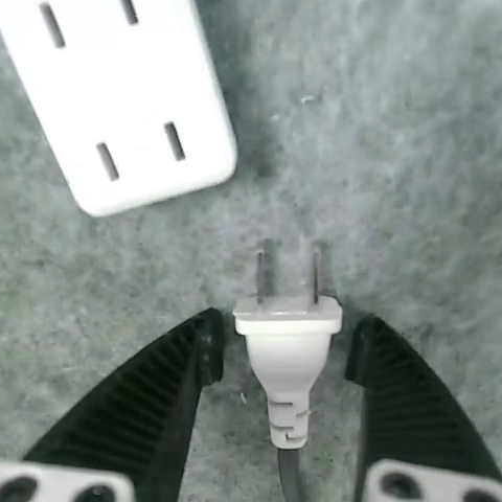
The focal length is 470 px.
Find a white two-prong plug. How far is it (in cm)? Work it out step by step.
Location: (287, 329)
Edge pixels: (238, 331), (327, 358)
Size in pixels = √((327 - 238)² + (358 - 331)²) = 93 px
Real size ≈ 2.1 cm
Distance = focal length · real size / size in pixels = 470 · 2.1 / 93 = 10.6 cm
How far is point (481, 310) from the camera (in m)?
0.116
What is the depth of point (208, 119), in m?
0.077
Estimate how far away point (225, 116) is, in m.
0.079
